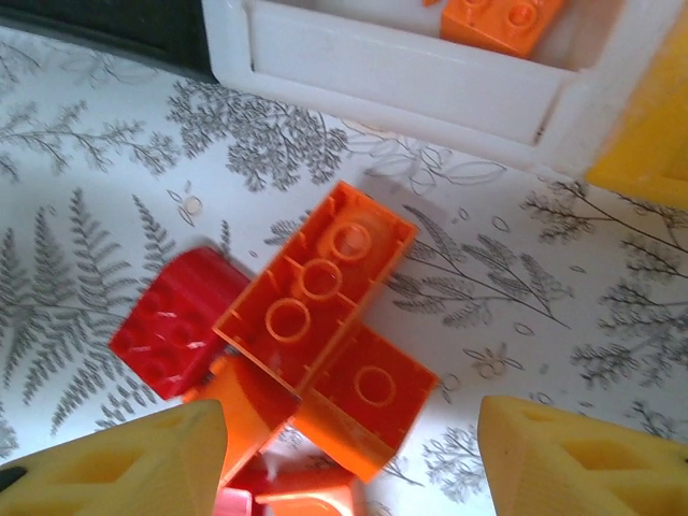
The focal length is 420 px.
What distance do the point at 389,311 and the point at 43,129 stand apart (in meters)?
0.176

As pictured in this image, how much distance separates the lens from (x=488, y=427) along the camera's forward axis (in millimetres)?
88

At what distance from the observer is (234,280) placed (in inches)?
6.09

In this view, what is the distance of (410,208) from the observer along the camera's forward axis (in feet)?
0.507

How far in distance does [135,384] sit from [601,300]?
175 millimetres

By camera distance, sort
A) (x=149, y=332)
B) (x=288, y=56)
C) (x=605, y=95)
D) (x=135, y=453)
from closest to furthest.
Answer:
(x=135, y=453) → (x=605, y=95) → (x=288, y=56) → (x=149, y=332)

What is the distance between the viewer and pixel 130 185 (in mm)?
177

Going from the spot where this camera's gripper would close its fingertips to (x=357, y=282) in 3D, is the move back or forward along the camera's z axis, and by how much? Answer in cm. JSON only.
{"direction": "forward", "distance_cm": 4.0}

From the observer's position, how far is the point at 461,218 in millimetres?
151

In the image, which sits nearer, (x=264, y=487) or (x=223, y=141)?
(x=264, y=487)

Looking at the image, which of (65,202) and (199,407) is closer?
(199,407)

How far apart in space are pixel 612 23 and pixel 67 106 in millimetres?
210

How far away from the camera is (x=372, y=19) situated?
16.2cm

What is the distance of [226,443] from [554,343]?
0.108 meters

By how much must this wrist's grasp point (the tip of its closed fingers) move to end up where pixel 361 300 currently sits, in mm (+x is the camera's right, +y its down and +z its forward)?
(3, -23, 33)

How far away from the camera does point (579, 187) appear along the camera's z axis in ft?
0.474

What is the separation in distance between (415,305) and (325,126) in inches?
3.05

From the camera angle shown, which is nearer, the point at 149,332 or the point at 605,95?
the point at 605,95

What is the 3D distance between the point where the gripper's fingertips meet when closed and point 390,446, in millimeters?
31

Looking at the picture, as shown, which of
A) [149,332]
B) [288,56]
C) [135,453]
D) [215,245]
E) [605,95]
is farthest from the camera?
[215,245]

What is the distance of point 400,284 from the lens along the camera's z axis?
15.2 centimetres

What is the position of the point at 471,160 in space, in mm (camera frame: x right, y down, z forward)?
(45, -35, 152)

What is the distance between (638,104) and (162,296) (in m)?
0.150

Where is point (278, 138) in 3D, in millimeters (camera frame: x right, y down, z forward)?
(-27, -48, 167)

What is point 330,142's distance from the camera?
163 millimetres

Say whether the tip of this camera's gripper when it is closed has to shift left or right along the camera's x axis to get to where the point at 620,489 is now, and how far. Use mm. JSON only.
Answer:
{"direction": "right", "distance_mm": 37}

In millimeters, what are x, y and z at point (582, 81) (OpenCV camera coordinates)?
(57, -43, 101)
